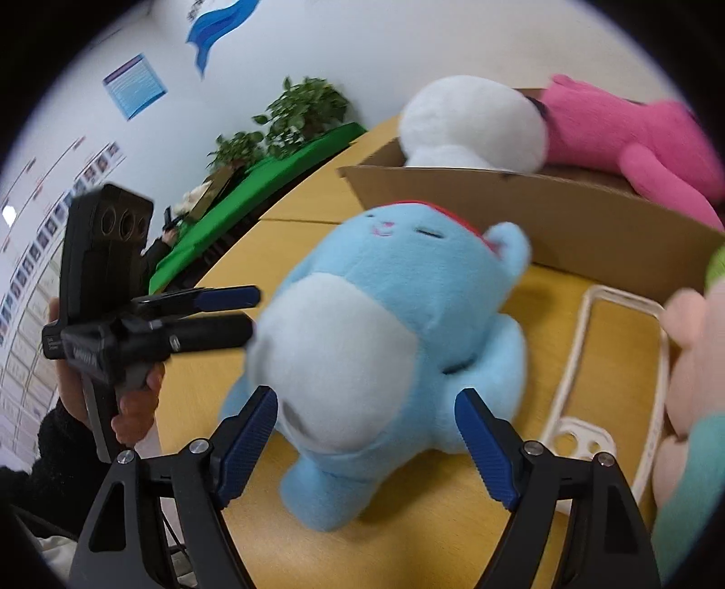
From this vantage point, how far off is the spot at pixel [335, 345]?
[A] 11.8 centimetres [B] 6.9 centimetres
A
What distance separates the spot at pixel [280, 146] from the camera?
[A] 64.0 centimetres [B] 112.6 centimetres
B
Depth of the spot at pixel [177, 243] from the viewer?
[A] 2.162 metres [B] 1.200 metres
B
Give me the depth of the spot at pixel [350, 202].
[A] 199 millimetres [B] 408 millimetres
B
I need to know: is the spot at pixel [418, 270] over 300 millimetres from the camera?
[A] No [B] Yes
A
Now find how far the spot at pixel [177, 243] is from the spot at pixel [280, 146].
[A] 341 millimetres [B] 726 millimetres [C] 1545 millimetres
B
